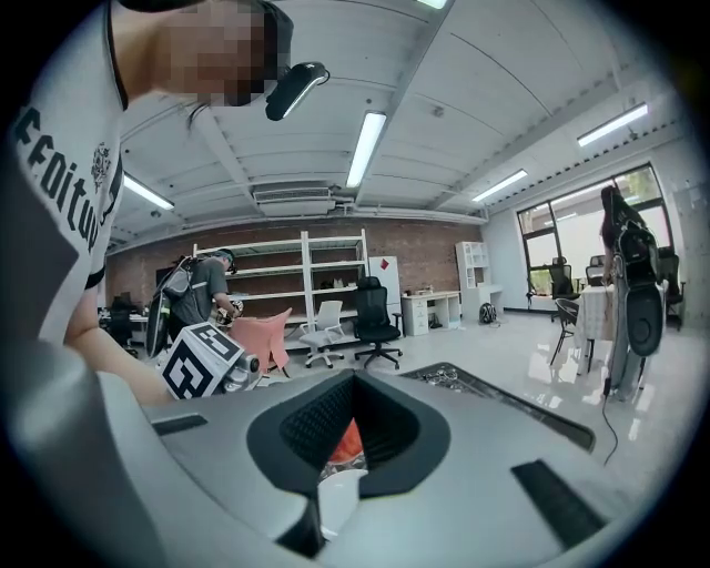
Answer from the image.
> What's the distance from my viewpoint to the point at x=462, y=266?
3.20 meters.
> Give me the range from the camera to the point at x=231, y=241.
2.54 meters.
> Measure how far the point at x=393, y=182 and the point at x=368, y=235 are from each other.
1.02 meters.
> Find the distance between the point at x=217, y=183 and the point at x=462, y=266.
4.56 meters.
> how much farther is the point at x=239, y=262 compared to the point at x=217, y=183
0.68 meters.
